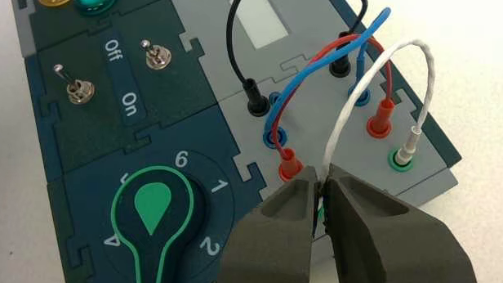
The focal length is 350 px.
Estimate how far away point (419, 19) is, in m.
0.338
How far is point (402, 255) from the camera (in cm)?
7.2
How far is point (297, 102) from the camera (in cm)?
21.1
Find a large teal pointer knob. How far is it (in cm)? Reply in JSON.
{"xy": [156, 213], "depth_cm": 16.9}
